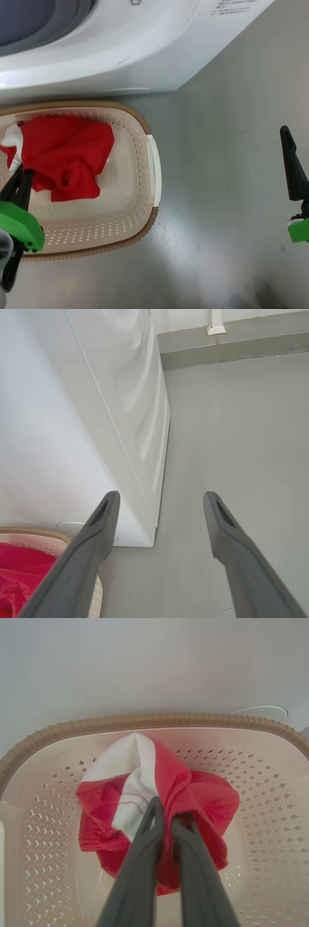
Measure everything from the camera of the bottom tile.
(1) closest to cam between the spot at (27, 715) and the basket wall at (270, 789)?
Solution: The spot at (27, 715)
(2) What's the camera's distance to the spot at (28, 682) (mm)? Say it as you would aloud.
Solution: One hundred twenty-nine millimetres
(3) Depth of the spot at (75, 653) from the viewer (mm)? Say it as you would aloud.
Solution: One hundred twelve millimetres
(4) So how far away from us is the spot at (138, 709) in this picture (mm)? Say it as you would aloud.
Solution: One hundred seventy-one millimetres
